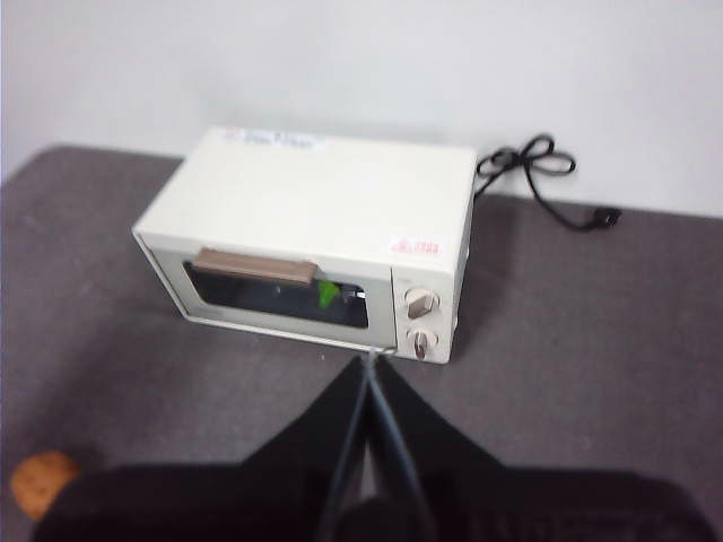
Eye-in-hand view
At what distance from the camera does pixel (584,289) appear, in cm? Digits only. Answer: 71.7
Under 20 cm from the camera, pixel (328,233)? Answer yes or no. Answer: No.
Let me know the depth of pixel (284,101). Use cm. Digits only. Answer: 82.4
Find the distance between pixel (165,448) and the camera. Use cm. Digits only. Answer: 60.3
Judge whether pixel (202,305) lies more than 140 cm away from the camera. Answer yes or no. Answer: No.
